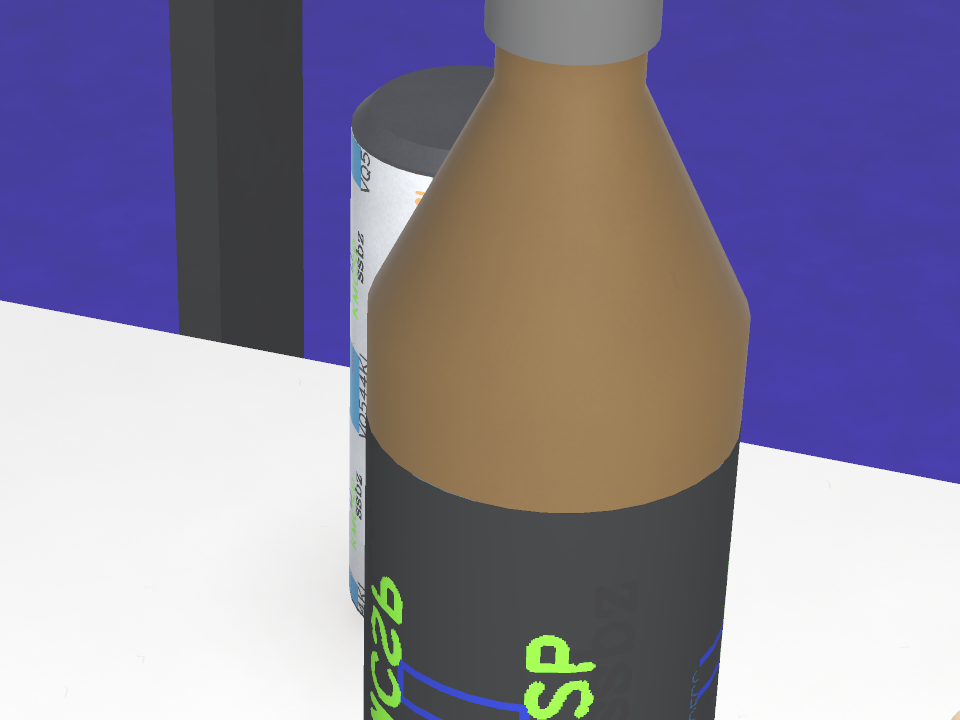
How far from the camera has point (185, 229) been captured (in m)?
1.74

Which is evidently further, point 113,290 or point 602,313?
point 113,290

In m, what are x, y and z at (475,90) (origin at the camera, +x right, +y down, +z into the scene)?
(-0.001, -0.061, 0.608)

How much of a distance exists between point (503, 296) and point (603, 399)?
0.079 ft

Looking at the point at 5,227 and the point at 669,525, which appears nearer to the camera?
the point at 669,525

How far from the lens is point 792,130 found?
271.6 centimetres

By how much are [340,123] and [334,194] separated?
0.513 ft

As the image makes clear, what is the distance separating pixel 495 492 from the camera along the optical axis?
466 millimetres

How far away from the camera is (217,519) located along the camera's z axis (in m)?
0.70

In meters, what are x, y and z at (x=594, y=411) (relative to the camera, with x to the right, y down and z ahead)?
(0.019, 0.009, 0.456)

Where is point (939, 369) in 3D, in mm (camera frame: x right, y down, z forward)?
(393, 8, 2314)

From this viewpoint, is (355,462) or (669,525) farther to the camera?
(355,462)

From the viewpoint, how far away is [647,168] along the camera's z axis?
458mm

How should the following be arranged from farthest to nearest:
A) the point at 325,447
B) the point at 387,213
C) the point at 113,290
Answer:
the point at 113,290, the point at 325,447, the point at 387,213

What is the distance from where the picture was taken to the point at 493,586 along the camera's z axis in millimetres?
476

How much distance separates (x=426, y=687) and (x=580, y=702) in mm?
29

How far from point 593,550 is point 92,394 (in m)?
0.30

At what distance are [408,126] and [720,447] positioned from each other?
143 mm

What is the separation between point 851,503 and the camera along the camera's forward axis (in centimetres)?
71.1

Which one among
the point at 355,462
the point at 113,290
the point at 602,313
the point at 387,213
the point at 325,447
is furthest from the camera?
the point at 113,290

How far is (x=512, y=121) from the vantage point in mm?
455

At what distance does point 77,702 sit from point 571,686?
0.18m

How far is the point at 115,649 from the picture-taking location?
25.47 inches
